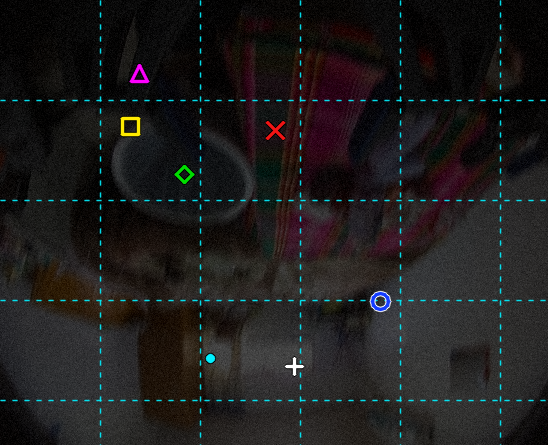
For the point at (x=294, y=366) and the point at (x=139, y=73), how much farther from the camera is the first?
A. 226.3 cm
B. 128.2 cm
A. 226.3 cm
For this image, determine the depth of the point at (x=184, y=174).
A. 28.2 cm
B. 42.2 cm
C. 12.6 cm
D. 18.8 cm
B. 42.2 cm
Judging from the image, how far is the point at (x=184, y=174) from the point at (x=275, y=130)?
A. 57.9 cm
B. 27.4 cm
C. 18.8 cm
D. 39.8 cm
B. 27.4 cm
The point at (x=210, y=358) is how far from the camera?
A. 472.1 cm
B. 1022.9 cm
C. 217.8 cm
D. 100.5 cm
C. 217.8 cm
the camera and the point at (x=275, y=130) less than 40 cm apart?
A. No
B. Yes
B. Yes
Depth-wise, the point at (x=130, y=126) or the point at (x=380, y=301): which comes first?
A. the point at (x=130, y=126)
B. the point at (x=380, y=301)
A. the point at (x=130, y=126)
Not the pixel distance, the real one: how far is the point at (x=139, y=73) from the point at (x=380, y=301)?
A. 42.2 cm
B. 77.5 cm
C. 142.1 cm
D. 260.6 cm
D. 260.6 cm
